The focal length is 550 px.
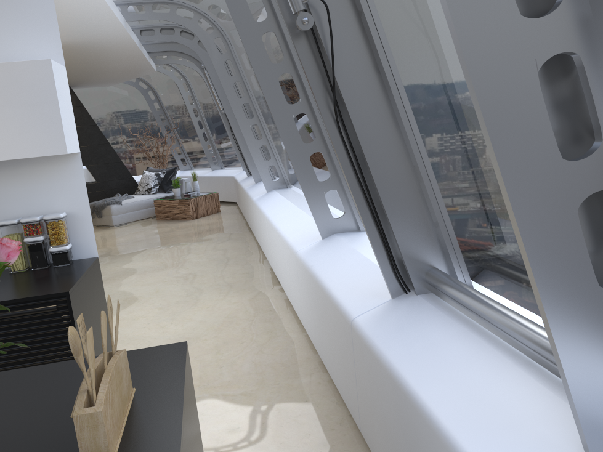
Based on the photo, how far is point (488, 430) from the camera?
1505 mm

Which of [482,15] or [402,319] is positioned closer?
[482,15]

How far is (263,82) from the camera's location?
3.79 m

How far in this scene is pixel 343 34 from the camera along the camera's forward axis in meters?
2.24

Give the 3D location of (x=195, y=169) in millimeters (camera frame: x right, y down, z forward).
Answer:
(-2696, -1435, 13927)

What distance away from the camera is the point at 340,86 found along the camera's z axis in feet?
7.46

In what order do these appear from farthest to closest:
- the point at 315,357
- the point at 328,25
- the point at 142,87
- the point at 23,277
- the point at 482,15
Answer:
the point at 142,87
the point at 315,357
the point at 23,277
the point at 328,25
the point at 482,15

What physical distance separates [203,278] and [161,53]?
17.8ft

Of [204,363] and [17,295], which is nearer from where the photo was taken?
[17,295]

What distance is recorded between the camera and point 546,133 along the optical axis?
1092 mm

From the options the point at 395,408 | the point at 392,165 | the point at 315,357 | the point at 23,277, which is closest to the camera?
the point at 395,408

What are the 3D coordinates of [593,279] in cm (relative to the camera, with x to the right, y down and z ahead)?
(63, 11, 116)

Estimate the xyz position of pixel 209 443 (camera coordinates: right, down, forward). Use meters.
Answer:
(-0.47, 1.11, 2.79)

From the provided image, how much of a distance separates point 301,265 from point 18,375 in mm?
2278

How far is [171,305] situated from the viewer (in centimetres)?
520

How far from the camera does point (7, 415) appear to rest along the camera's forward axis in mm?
1481

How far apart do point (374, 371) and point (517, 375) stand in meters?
0.69

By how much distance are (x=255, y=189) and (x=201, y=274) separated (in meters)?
2.34

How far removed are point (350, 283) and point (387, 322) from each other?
637 millimetres

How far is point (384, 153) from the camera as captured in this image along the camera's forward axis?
2353 millimetres

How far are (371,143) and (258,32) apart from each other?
5.90 feet

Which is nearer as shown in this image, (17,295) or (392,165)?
(392,165)

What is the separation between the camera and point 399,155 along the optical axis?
2.37 metres
